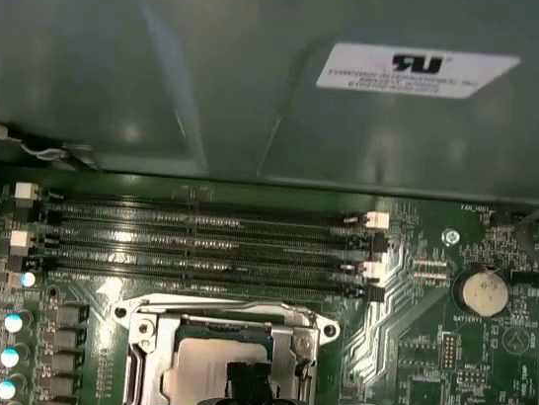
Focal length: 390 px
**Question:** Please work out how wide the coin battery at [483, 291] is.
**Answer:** Approximately 0.020 m.

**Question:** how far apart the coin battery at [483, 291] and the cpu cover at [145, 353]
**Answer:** Approximately 0.151 m.

